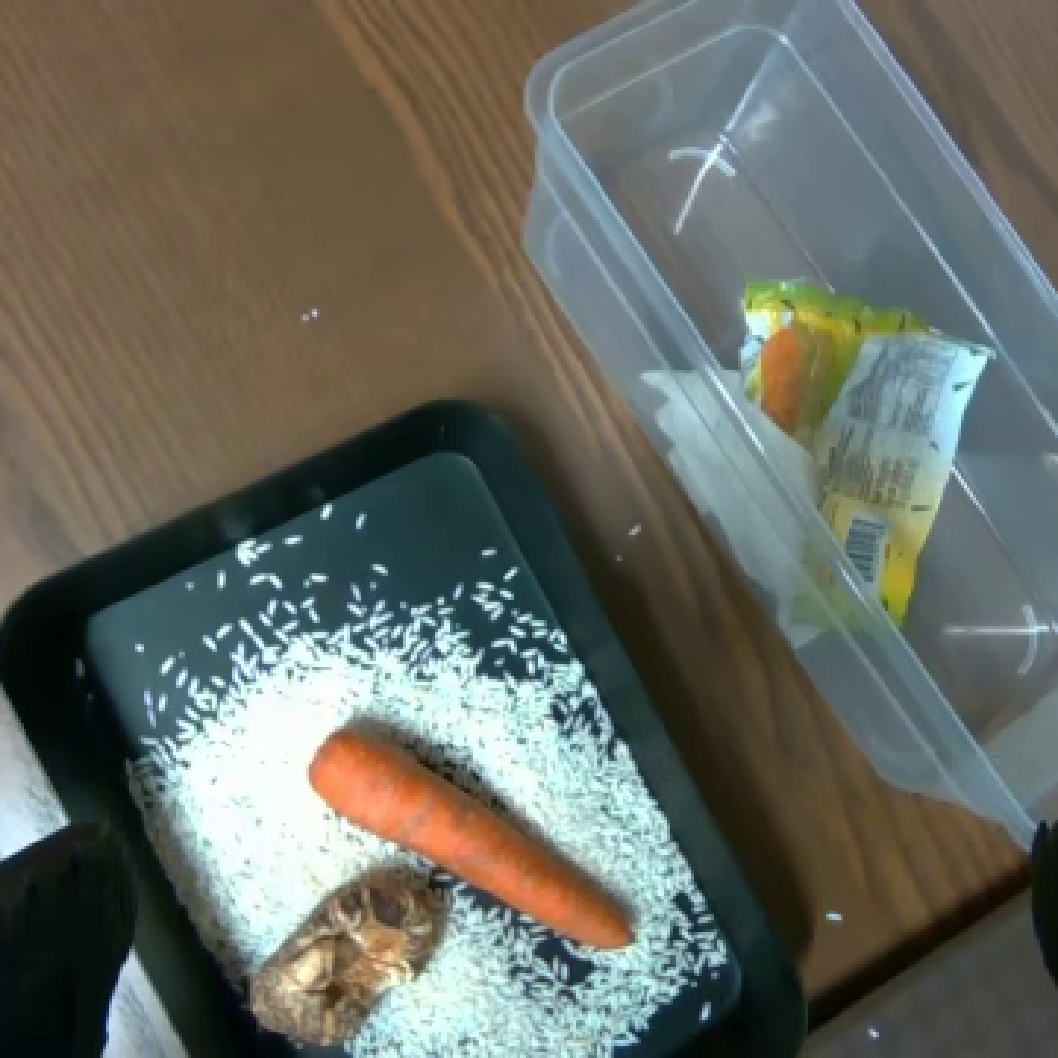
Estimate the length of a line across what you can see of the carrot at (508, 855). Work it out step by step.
Physical span ≈ 12.7 cm
Endpoints: (319, 755), (620, 915)
Span in pixels = √((620 − 319)² + (915 − 755)²) = 341 px
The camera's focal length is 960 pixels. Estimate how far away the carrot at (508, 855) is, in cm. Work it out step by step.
Depth = focal length × physical span ÷ span in pixels = 960 × 12.7 ÷ 341 = 35.8 cm
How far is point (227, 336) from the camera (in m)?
0.376
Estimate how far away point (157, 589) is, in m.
0.351
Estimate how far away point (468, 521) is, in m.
0.380
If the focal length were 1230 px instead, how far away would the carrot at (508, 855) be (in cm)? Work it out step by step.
Depth = focal length × physical span ÷ span in pixels = 1230 × 12.7 ÷ 341 = 45.8 cm
